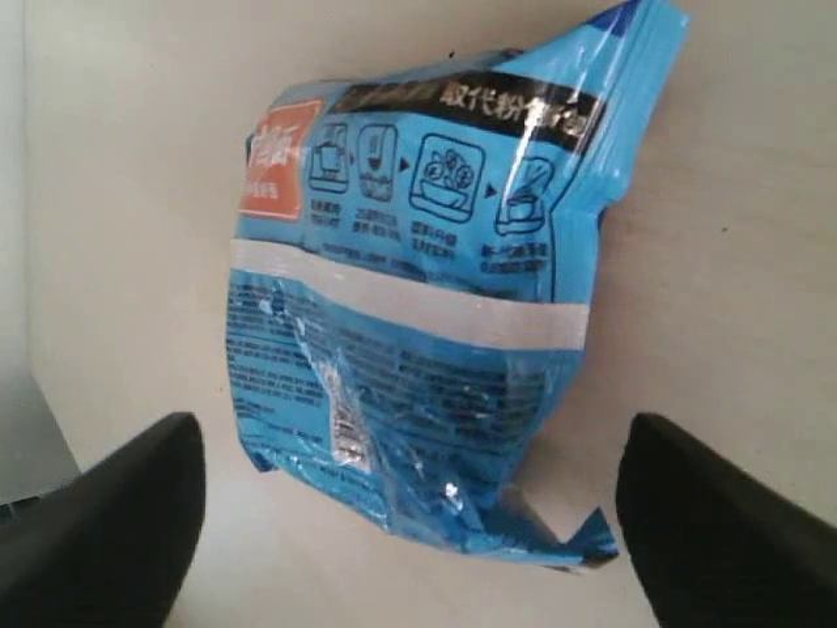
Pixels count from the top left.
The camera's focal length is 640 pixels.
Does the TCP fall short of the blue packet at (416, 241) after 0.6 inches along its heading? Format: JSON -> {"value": true}
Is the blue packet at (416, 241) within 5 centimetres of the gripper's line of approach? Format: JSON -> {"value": true}
